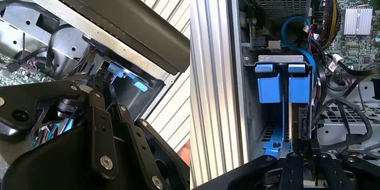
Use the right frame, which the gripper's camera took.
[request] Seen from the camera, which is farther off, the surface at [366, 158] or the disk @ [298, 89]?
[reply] the surface at [366, 158]
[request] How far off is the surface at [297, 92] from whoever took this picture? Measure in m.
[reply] approx. 0.158m
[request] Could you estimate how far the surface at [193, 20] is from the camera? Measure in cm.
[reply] approx. 30.3cm
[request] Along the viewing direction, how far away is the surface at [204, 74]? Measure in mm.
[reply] approx. 323mm
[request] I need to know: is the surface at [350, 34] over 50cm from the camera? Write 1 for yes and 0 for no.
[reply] 0
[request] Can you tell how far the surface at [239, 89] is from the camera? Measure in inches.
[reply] approx. 6.0in
